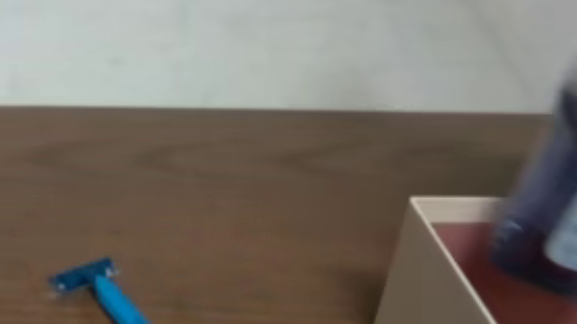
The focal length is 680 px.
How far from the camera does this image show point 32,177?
47.7cm

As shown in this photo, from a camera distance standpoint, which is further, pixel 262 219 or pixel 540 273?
pixel 262 219

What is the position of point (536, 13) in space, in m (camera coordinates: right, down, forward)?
(0.217, -0.132, 0.666)

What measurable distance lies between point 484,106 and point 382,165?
180 mm

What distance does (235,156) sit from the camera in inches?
21.64

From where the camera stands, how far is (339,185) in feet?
1.74

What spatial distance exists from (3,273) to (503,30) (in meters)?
0.50

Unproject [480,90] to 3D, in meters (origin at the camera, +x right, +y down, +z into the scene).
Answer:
(0.177, -0.067, 0.693)

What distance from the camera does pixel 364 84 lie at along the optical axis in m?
0.66

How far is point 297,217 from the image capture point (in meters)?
0.48

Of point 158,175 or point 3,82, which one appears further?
point 3,82

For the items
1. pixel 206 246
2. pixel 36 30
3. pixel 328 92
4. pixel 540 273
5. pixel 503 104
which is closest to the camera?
pixel 540 273

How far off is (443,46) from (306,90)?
0.13 m

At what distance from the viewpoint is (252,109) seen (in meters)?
0.64

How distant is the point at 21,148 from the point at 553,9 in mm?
487

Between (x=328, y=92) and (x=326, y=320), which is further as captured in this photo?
(x=328, y=92)

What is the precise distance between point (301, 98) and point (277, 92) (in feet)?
0.08

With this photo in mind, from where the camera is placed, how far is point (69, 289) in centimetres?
36.9

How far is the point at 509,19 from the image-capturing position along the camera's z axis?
0.66 metres

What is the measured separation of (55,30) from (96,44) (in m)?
0.04

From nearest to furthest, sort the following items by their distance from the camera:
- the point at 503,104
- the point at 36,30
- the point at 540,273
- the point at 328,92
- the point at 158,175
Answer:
the point at 540,273 → the point at 158,175 → the point at 36,30 → the point at 328,92 → the point at 503,104

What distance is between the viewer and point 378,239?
1.549 ft

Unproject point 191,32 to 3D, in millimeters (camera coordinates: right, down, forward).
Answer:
(-86, -113, 591)
